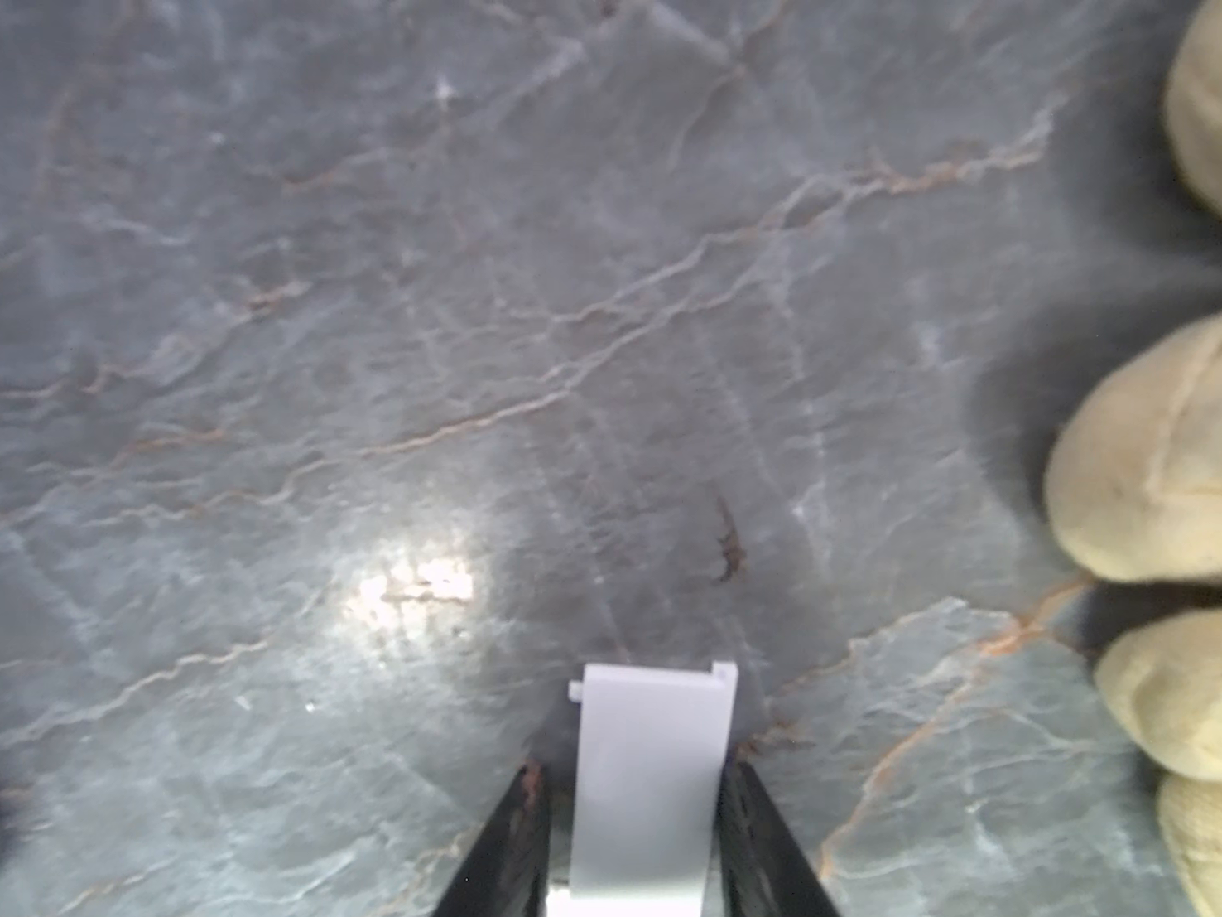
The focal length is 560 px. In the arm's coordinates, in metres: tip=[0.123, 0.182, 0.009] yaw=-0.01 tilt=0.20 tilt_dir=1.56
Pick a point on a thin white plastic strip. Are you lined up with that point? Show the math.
Thin white plastic strip: at (649, 800)
Where the gripper would land: (633, 801)
Error right in the image ~ 0.003 m
Error up in the image ~ 0.001 m
Image right, in the arm's axes = (cos(yaw), sin(yaw)) = (cos(-0.01), sin(-0.01)) = (1.000, -0.010)
Image up, in the arm's axes = (-sin(yaw), cos(yaw)) = (0.010, 1.000)
Move = error right * image right + error up * image up = 0.003 * (1.000, -0.010) + 0.001 * (0.010, 1.000) = (0.003, 0.001) m
Goal = tip + move = (0.123, 0.182) + (0.003, 0.001) = (0.126, 0.183) m
Length of the move = sqrt(0.003**2 + 0.001**2) = 0.003 m
Lined up (within 0.02 m)? 0.003 < 0.02, so yes
